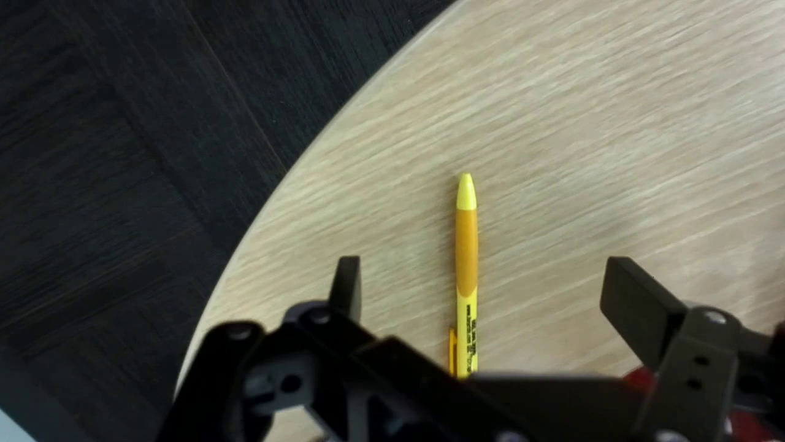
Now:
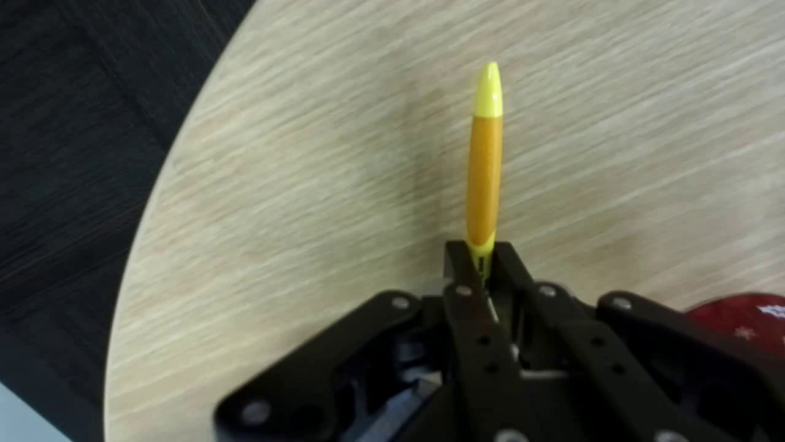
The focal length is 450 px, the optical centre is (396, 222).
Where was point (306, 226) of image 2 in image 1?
hidden
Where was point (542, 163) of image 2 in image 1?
[515, 257]
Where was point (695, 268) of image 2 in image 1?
hidden
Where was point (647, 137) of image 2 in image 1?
[593, 239]
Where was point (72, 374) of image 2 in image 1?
[80, 410]
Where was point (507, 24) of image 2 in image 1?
[486, 164]
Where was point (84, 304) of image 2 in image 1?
[97, 341]
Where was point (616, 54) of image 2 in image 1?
[566, 183]
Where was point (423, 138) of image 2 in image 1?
[425, 240]
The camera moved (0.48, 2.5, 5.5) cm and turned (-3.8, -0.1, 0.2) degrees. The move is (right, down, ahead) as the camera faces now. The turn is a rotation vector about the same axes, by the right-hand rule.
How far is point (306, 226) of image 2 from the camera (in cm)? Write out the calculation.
Match in image 1: hidden, so can't triangulate
Depth by eye ≈ 17.9 cm
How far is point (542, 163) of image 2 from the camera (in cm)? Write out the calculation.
Match in image 1: (515, 257)
Lens distortion: small
Without the rotation = (515, 257) rotated by (3.8, 0.1, -0.2) degrees = (516, 227)
Parallax in y = 227 - 163 = 64 px
Pixels from centre = 227 - 222 = 5 px
Depth = (focal length · move down - pixels from centre · move ahead) / parallax = (450 · 2.5 - 5 · 5.5) / 64 = (1125 - 27.5) / 64 = 1097.5 / 64 = 17.1 cm
